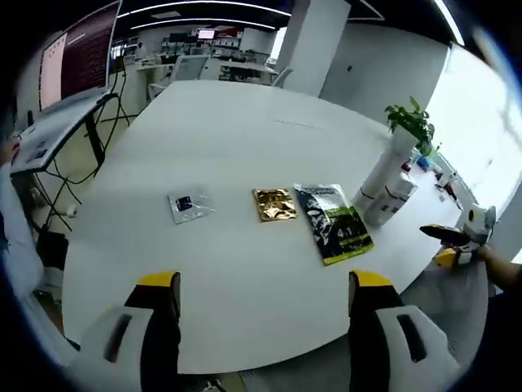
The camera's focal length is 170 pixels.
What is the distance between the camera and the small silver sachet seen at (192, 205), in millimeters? Somewhere near 246mm.
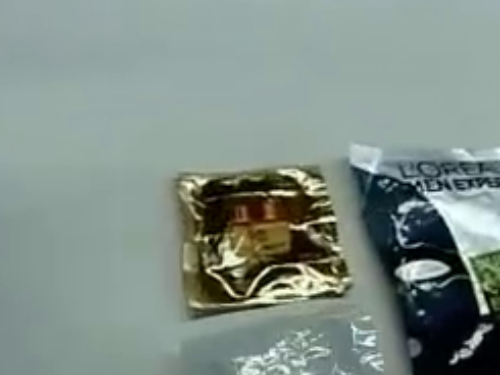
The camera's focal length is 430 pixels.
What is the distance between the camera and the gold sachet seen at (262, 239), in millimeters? Somewhere near 172mm.
